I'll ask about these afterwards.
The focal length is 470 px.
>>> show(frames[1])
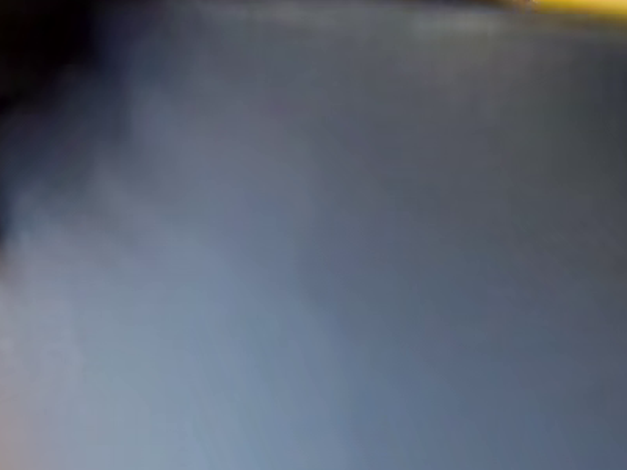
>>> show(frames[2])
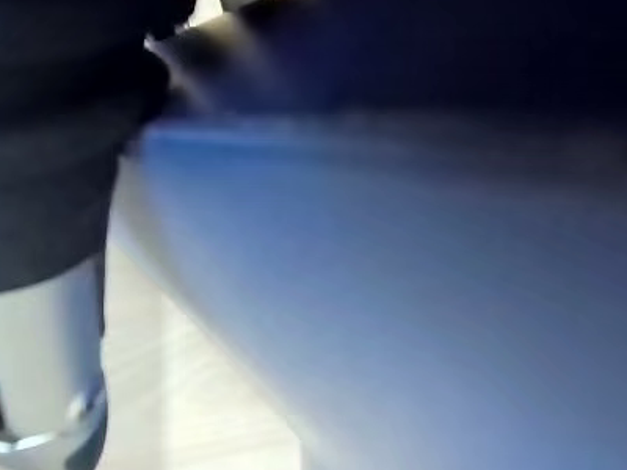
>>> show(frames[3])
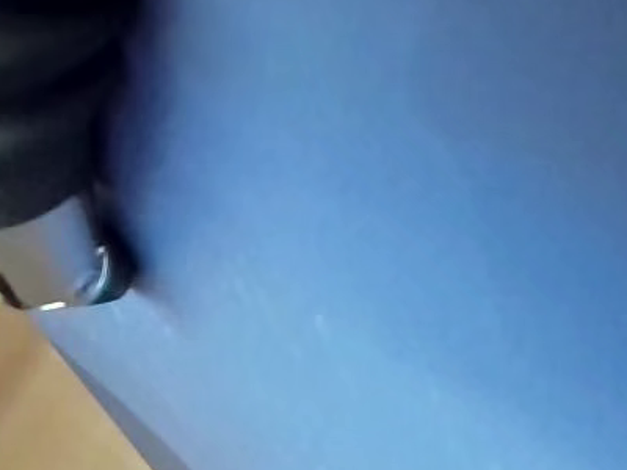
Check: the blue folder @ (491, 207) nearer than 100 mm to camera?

Yes.

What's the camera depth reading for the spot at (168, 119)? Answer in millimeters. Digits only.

77

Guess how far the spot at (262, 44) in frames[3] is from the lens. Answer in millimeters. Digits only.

63

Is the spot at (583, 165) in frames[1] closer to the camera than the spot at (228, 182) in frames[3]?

Yes.

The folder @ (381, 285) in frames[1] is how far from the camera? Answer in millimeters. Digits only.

68

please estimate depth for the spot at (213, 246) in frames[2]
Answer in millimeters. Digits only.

84

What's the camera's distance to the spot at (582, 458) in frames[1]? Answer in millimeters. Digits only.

63

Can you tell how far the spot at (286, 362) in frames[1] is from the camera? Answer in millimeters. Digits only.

76

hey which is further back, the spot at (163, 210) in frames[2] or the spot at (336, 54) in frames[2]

spot at (163, 210) in frames[2]

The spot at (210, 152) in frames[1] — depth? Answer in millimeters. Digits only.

71

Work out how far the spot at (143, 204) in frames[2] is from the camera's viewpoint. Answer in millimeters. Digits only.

77

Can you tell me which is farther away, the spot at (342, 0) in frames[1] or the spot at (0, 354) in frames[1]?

spot at (0, 354) in frames[1]

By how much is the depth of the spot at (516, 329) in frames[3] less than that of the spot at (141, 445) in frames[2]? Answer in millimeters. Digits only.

254

